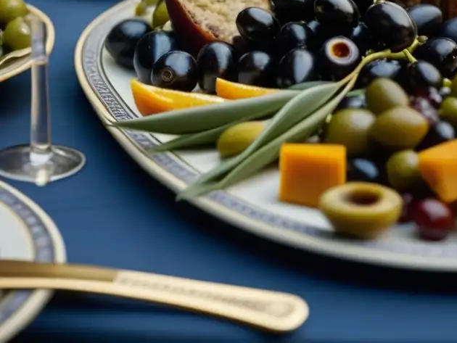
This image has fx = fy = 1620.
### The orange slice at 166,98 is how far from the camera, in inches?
32 inches

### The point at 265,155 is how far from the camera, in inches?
30 inches

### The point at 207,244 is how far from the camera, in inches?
29 inches

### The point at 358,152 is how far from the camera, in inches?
30 inches

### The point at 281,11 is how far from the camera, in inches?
34 inches

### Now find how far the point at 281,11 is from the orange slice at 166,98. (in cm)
9 centimetres

